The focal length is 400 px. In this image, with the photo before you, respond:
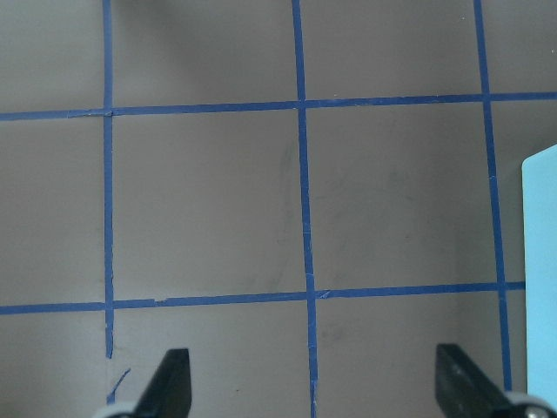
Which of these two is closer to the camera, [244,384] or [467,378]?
[467,378]

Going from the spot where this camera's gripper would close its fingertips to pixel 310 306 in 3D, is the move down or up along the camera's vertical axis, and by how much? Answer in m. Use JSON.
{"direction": "down", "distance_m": 0.063}

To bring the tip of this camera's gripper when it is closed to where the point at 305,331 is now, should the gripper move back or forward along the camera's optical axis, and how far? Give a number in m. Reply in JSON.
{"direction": "forward", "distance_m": 0.336}

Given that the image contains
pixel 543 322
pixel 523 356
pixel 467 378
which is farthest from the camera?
pixel 523 356

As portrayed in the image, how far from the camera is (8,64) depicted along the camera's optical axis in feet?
1.67

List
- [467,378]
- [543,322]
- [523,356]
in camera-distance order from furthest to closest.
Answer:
[523,356]
[543,322]
[467,378]

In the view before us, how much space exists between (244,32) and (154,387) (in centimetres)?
48.6

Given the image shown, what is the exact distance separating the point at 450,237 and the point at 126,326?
1.366ft

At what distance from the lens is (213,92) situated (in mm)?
512

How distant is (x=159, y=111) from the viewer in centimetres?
50.9

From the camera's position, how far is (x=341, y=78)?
20.31 inches

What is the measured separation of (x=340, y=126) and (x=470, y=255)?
230 mm

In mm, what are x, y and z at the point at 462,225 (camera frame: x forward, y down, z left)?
(508, 25, -226)

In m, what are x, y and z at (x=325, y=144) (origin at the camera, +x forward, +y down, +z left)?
(0.510, -0.078, -0.052)

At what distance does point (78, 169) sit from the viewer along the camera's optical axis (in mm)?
503

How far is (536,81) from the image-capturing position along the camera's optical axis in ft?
1.71

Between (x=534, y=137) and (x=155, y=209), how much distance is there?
492mm

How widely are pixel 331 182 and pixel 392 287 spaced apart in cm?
15.2

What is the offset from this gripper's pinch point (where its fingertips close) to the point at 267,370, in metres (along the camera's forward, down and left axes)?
(0.332, 0.141, 0.031)

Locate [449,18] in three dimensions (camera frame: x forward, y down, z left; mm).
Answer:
(523, -245, -216)

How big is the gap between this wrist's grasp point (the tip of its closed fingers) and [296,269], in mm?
341

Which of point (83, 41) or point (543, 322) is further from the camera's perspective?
point (83, 41)

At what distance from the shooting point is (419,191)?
1.670 ft

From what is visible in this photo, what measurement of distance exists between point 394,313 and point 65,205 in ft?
1.41

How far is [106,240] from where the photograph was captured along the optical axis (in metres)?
0.50

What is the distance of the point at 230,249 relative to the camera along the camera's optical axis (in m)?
0.50
